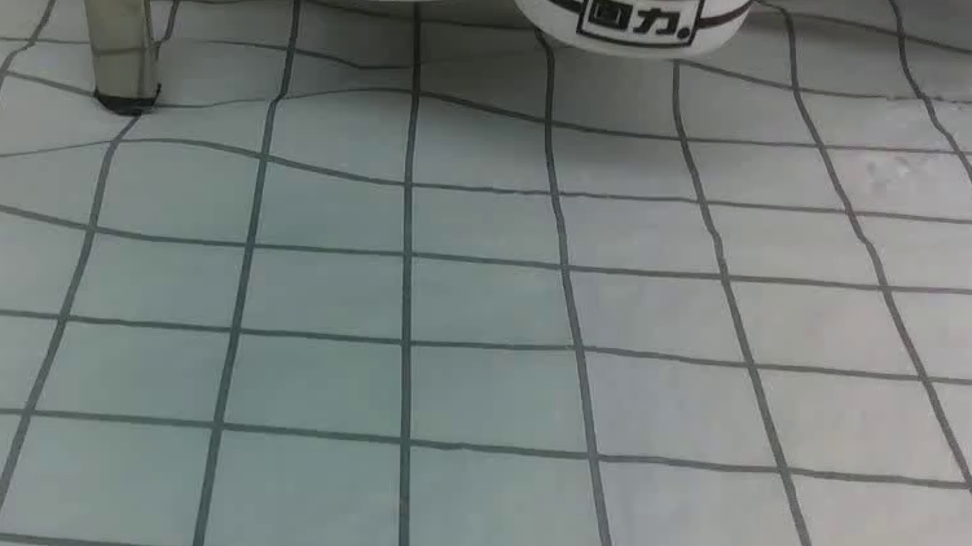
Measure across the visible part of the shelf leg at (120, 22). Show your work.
True size ≈ 2.1 cm
Endpoints: (88, 27), (152, 19)
Size in pixels = √((152 − 88)² + (27 − 19)²) = 64 px
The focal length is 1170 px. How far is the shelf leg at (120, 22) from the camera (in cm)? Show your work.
Depth = focal length × true size / size in pixels = 1170 × 2.1 / 64 = 38.4 cm
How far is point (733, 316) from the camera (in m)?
0.342
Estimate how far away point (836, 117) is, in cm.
42.7
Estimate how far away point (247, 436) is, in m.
0.299
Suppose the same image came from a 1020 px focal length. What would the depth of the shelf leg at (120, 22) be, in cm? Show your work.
Depth = focal length × true size / size in pixels = 1020 × 2.1 / 64 = 33.5 cm
